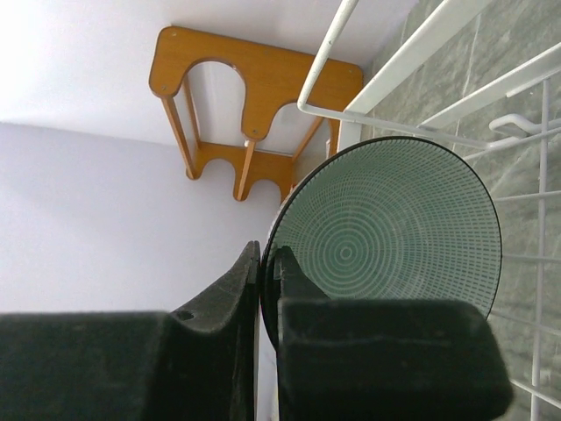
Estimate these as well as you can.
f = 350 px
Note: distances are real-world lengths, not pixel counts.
Distance of the spot at (175, 238) relative to the spot at (209, 395)? Tell me briefly. Straight line: 0.944 m.
Distance of the spot at (103, 85) relative to the spot at (310, 146)? Tell me briefly. Straight line: 0.449 m.
Distance of the spot at (523, 404) relative to the spot at (39, 225)? Tell me briefly. Straight line: 1.041 m.
In this picture, how far from the camera is the spot at (523, 404)? Tell me briefly. That's 0.187 m.
How far from the camera would you say the spot at (175, 238) is? Tell me briefly. 0.945 m.
The spot at (310, 146) is how far from the camera? Tell me briefly. About 0.815 m from the camera.
How far is the spot at (108, 140) from me, looking through this camera? Tell me briefly. It's 0.945 m away.
Depth-wise, the spot at (209, 395) or the spot at (103, 85): which comes first? Tell me briefly. That would be the spot at (209, 395).
